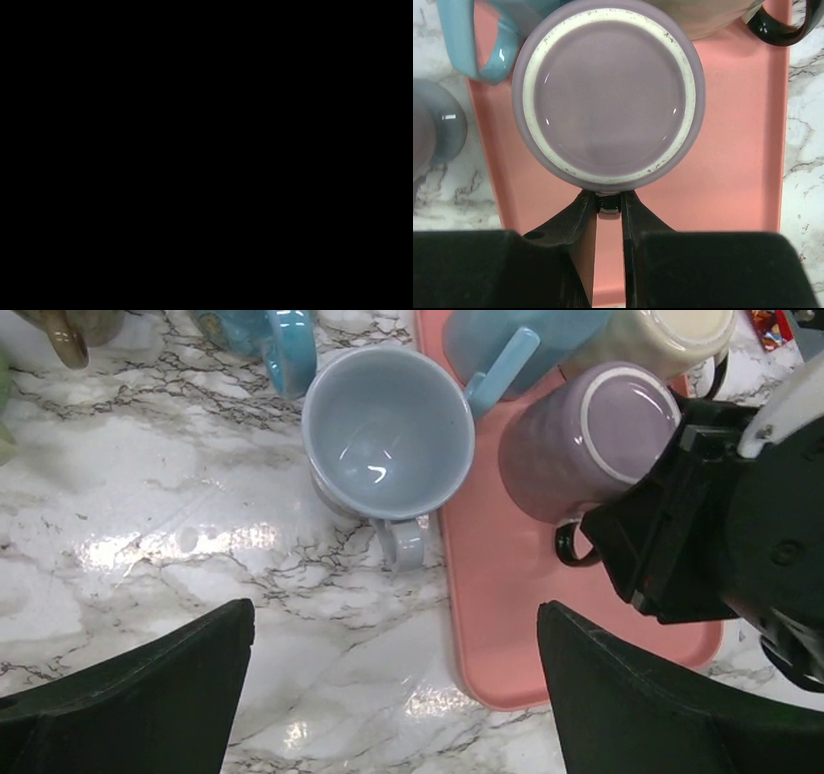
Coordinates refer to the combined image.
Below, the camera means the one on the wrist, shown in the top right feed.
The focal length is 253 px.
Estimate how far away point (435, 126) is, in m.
0.167
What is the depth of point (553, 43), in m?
0.096
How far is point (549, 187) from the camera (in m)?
0.200
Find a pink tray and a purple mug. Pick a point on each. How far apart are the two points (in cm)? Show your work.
Pink tray: at (734, 161), depth ≈ 20.0 cm
Purple mug: at (609, 96), depth ≈ 10.3 cm
Gap in the image plane ≈ 10.0 cm
Depth gap = 20.0 − 10.3 = 9.7 cm
Straight-line distance = √(gap in the image plane² + depth gap²) = √(10.0² + 9.7²) = 13.9 cm
